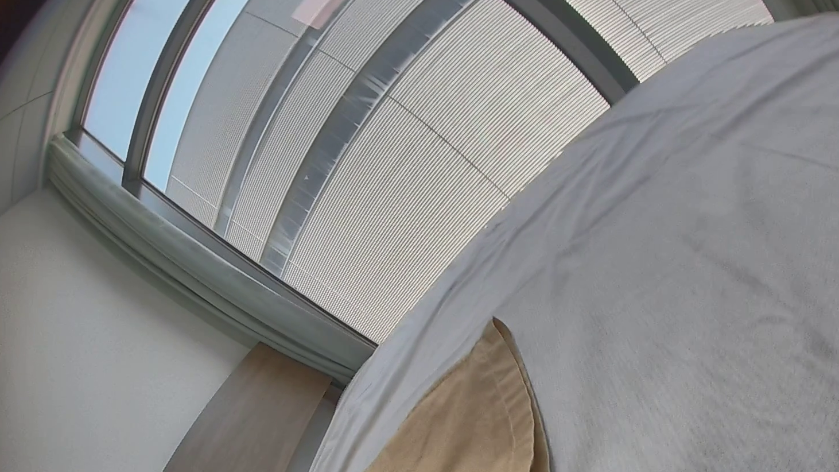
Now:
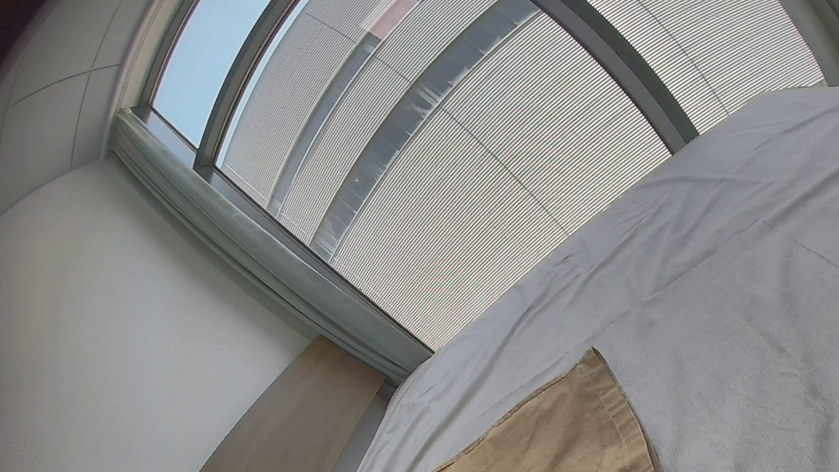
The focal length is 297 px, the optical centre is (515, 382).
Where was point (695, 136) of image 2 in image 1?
[635, 85]
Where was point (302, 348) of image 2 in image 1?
[241, 357]
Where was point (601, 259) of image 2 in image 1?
[527, 219]
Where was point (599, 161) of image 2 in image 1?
[533, 121]
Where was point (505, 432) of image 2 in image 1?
[402, 436]
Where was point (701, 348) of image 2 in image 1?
[628, 298]
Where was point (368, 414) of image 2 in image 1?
[315, 421]
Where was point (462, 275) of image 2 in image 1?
[397, 261]
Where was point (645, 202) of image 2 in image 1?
[579, 153]
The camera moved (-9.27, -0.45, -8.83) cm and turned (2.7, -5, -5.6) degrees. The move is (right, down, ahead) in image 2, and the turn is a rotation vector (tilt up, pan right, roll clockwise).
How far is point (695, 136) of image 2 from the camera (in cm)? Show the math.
Same point in image 1: (635, 85)
Lens distortion: too large to triangulate
Estimated depth ≈ 69.1 cm
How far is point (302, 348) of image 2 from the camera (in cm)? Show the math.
Same point in image 1: (241, 357)
Lens distortion: too large to triangulate
Estimated depth ≈ 120.6 cm
